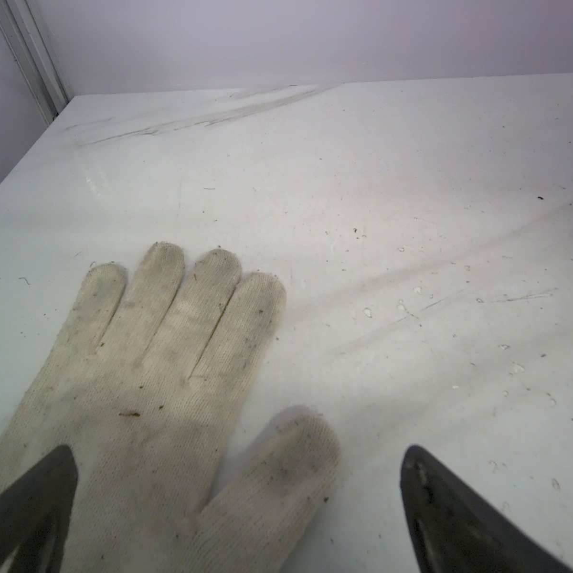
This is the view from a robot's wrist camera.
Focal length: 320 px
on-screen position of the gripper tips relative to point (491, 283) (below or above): below
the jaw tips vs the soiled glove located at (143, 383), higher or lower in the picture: lower
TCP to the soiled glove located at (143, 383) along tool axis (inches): 2.3
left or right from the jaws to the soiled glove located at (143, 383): left
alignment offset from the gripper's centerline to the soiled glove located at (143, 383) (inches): left: 1.8, then down: 0.9
